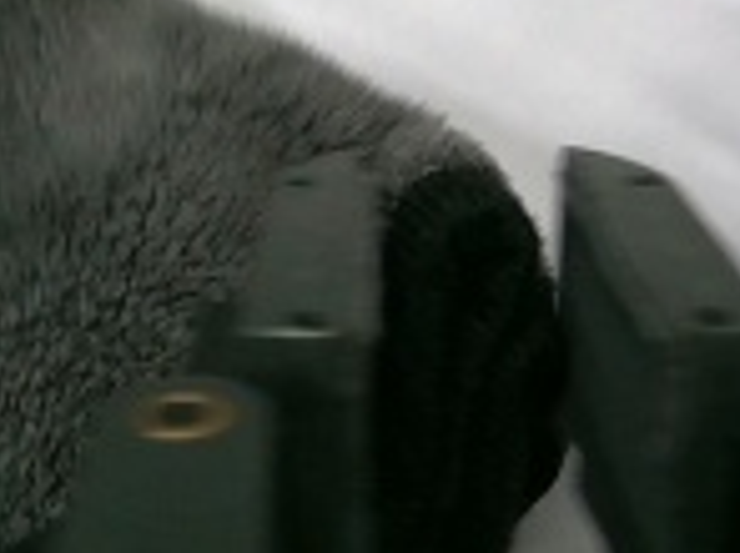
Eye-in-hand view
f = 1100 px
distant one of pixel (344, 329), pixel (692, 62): Pixel (692, 62).
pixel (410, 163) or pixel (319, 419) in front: Pixel (319, 419).
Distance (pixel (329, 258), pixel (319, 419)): 0.6 in.
